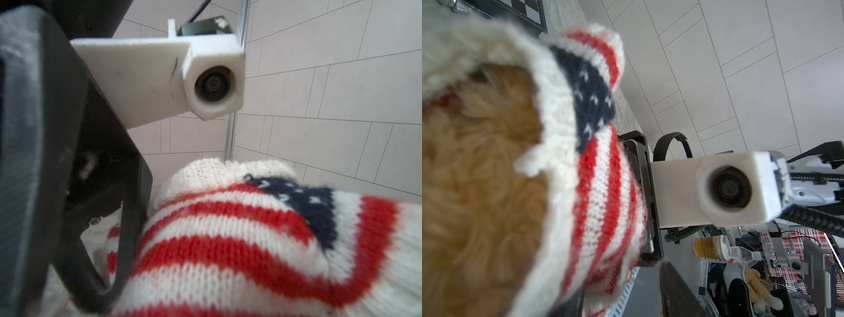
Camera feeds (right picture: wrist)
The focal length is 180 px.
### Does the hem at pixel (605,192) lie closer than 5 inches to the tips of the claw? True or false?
True.

